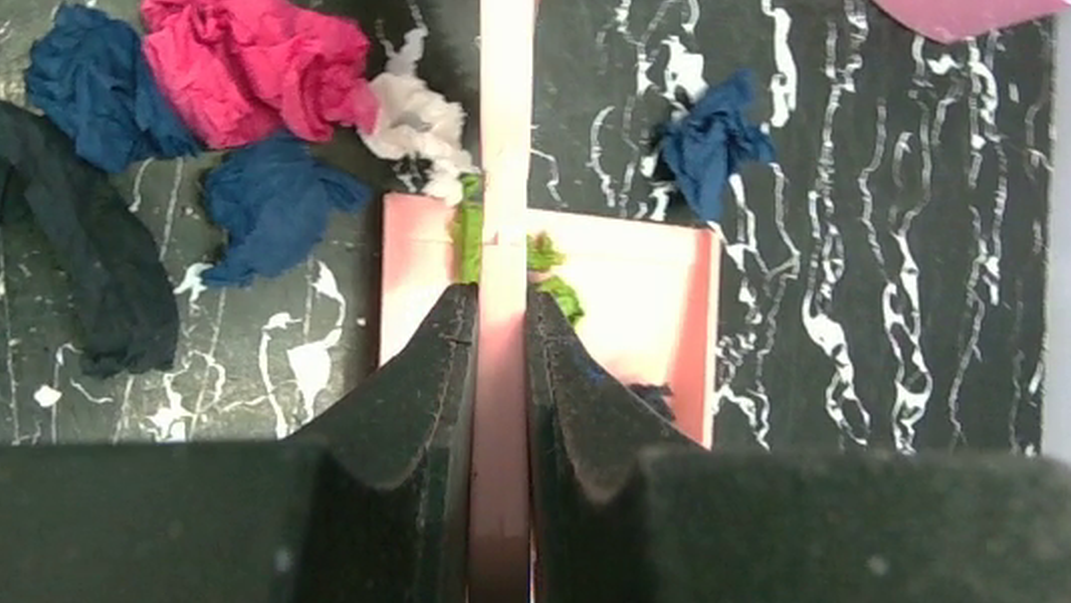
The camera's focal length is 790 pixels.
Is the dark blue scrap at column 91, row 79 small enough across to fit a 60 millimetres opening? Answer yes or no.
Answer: yes
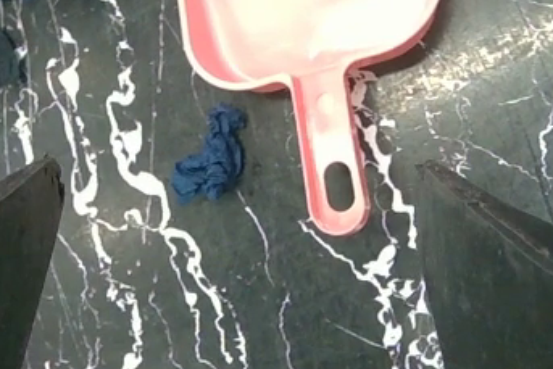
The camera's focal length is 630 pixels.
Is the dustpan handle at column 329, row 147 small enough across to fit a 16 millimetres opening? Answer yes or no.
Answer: no
